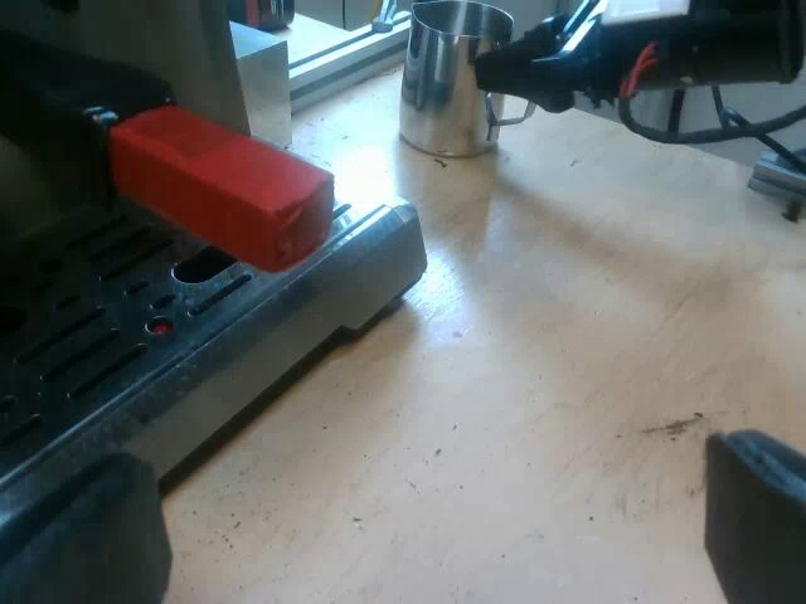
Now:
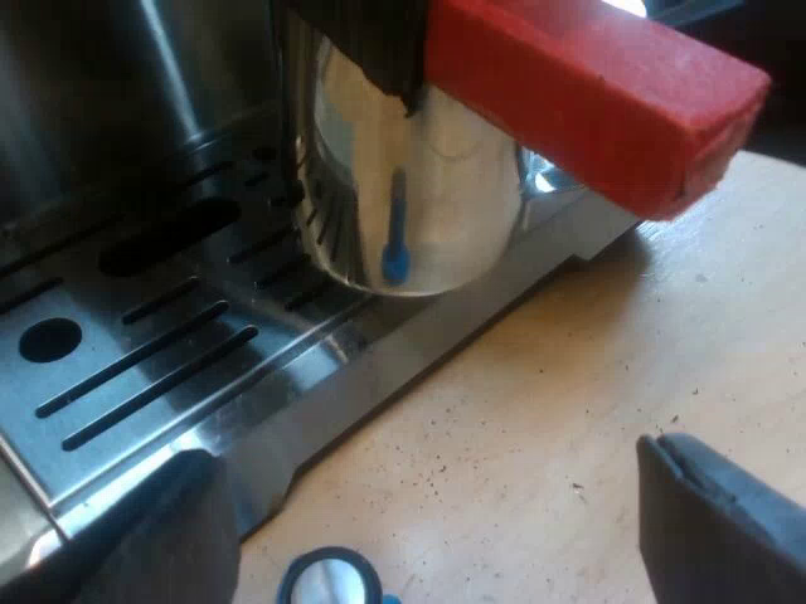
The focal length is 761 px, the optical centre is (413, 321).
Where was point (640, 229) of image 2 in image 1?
[406, 298]
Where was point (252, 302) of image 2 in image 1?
[38, 394]
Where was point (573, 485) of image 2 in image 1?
[354, 519]
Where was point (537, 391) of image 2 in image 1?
[321, 446]
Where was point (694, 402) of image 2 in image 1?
[453, 435]
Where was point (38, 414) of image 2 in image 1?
out of view
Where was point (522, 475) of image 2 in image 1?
[308, 518]
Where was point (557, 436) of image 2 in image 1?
[339, 480]
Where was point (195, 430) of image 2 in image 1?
out of view
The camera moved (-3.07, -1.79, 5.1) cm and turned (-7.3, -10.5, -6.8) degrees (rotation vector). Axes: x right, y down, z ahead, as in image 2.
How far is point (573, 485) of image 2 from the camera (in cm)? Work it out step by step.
Same point in image 1: (354, 519)
Lens distortion: small
Corrected for the turn = (354, 519) rotated by (7.3, 10.5, 6.8) degrees = (477, 418)
Shift in x = 477 - 573 = -96 px
Pixels from centre = 477 - 413 = 64 px
Depth = (focal length · move right - pixels from centre · move ahead) / shift = (761 · (-3.07) - 64 · 5.1) / (-96) = (-2336.27 - 326.4) / (-96) = -2662.67 / (-96) = 27.7 cm
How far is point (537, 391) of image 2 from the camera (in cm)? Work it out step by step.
Same point in image 1: (321, 446)
Lens distortion: small
Corrected for the turn = (321, 446) rotated by (7.3, 10.5, 6.8) degrees = (453, 344)
Shift in x = 453 - 537 = -84 px
Pixels from centre = 453 - 413 = 40 px
Depth = (focal length · move right - pixels from centre · move ahead) / shift = (761 · (-3.07) - 40 · 5.1) / (-84) = (-2336.27 - 204) / (-84) = -2540.27 / (-84) = 30.2 cm
